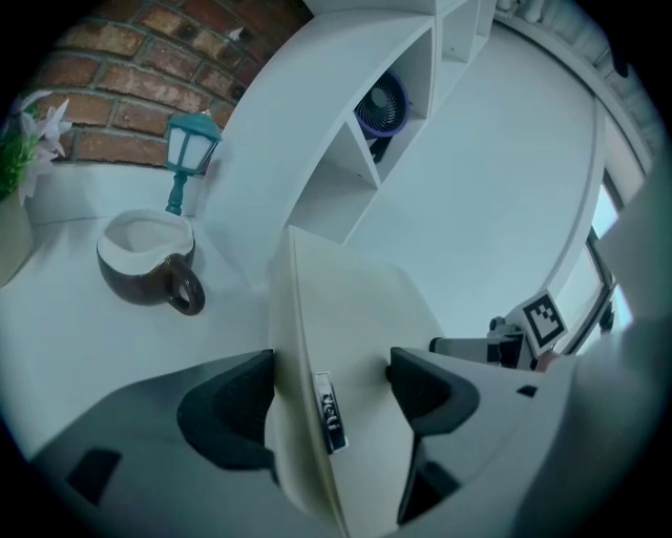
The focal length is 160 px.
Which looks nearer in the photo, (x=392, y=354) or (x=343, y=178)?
(x=392, y=354)

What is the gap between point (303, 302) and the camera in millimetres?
85

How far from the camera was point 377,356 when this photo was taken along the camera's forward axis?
91mm

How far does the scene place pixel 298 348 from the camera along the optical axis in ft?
0.230

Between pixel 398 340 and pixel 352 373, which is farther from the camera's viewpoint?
pixel 398 340

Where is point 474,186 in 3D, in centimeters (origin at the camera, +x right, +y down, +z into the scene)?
(48.9, -29.6, 41.6)

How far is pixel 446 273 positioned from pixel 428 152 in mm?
448

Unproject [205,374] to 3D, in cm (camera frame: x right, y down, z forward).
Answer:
(-4.8, 3.9, 4.2)

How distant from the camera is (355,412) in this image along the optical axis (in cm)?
6.3

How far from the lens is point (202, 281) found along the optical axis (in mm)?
176

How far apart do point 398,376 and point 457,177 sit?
0.659 meters

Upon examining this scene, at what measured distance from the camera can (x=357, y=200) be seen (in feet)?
1.264

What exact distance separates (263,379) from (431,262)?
59.9cm

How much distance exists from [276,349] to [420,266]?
1.876 ft

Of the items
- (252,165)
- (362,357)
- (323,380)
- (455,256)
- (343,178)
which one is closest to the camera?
(323,380)

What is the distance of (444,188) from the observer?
18.03 inches

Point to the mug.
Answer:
(146, 263)

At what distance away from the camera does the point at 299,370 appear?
65 mm
